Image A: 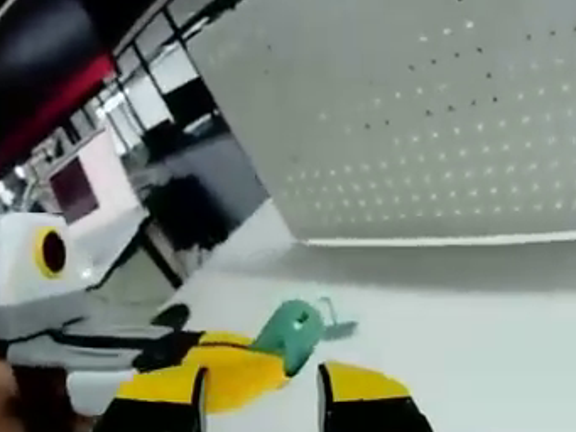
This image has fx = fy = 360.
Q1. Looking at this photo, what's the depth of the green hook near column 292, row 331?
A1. Looks like 6.0 inches.

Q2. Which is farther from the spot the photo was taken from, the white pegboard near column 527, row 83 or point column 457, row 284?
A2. Point column 457, row 284, I'd say.

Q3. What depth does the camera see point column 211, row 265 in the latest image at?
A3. The camera is 27.5 inches from point column 211, row 265 in the latest image.

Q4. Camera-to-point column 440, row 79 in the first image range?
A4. 12.5 inches or so.

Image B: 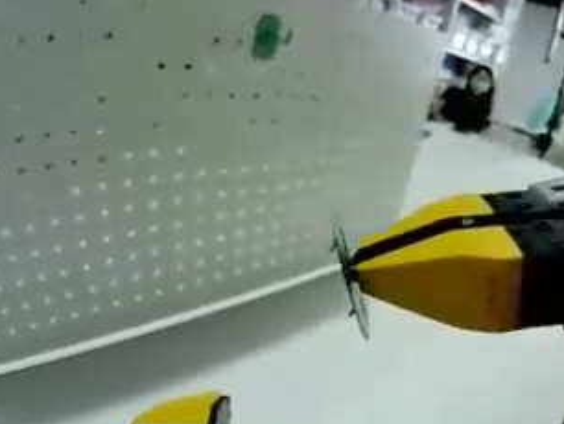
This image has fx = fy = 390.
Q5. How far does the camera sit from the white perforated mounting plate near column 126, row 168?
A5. 13.4 inches from the camera.

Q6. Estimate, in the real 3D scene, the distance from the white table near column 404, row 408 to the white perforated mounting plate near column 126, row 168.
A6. About 14.1 inches.

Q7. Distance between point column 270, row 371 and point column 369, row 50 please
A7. They're about 15.0 inches apart.

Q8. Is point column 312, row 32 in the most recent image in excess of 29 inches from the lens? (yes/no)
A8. no

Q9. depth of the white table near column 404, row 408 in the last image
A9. That's 14.1 inches.

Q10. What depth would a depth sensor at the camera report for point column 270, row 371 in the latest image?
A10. It's roughly 15.7 inches from the lens.

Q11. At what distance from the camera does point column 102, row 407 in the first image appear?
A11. 4.6 inches, roughly.

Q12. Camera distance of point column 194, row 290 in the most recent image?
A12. It's roughly 17.6 inches from the lens.

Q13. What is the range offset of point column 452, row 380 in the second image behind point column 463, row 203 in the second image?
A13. It's 10.5 inches farther away.

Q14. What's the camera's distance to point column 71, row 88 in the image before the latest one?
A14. Looks like 24.8 inches.

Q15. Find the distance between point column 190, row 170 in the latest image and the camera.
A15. About 15.0 inches from the camera.

